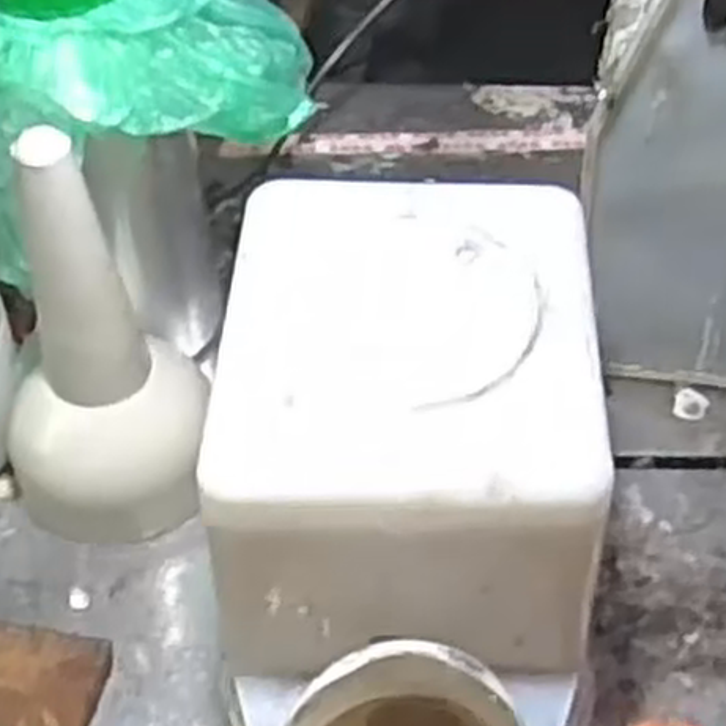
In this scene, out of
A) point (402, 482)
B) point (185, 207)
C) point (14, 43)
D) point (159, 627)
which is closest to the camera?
point (402, 482)

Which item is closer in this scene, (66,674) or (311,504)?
(311,504)

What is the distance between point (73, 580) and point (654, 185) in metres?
0.30

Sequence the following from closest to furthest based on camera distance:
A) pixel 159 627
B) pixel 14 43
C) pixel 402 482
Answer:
pixel 402 482 → pixel 14 43 → pixel 159 627

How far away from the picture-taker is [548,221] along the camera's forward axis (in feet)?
1.46

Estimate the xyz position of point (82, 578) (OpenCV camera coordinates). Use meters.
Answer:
(-0.118, 0.092, 0.536)

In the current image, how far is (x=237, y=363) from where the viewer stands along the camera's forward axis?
1.325ft

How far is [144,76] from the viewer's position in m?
0.48

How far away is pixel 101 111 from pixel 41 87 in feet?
0.08

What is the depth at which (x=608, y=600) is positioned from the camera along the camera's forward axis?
0.52 meters

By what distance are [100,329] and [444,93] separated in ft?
1.19

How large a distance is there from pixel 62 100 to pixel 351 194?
0.376 feet

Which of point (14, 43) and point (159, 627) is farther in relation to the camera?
point (159, 627)

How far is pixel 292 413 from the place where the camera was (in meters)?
0.39

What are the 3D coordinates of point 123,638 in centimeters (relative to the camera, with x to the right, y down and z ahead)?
(-9.8, 11.4, 51.9)

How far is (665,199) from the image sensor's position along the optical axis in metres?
0.52

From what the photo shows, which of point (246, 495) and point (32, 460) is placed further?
point (32, 460)

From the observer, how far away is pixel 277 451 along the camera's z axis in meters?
0.39

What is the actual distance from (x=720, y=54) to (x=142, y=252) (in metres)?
0.28

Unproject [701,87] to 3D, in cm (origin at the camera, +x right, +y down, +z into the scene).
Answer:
(14.0, -11.4, 47.9)

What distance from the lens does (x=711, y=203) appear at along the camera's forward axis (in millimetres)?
523

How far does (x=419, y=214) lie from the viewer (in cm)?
44.8

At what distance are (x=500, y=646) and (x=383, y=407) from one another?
0.326 feet
